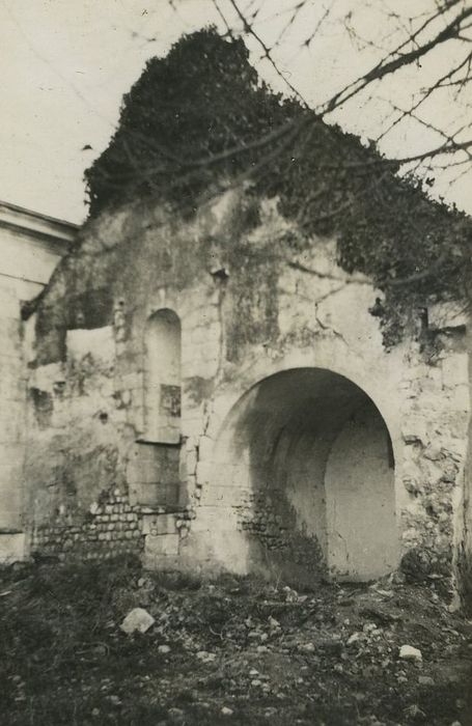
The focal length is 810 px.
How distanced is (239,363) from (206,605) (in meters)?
2.95

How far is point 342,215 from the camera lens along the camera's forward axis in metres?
8.98

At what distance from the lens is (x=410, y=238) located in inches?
338

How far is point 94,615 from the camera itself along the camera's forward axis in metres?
8.27

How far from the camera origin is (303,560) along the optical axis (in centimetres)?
1059

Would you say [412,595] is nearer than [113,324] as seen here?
Yes

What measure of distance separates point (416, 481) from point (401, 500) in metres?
0.25

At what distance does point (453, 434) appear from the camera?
8.10m

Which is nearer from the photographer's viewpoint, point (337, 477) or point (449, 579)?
point (449, 579)

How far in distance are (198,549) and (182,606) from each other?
4.71ft

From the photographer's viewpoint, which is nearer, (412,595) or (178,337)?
(412,595)

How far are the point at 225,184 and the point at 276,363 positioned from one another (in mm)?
2435

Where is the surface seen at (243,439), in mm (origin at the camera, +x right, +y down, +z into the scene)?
(91, 957, 10117)

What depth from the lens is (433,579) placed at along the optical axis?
7.75 m

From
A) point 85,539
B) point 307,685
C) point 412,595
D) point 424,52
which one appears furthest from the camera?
point 85,539

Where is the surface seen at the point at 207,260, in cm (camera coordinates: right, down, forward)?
(-36, -131, 1033)

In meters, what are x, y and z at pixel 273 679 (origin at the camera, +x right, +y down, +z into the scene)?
(0.29, 2.43, 6.17)

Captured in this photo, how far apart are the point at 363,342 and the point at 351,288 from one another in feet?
2.14

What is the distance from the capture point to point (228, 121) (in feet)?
32.7

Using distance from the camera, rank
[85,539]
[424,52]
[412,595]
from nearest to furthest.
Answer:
[424,52] < [412,595] < [85,539]

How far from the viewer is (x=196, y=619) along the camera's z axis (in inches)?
310

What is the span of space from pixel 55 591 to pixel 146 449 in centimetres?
224

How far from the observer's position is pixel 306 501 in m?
10.9
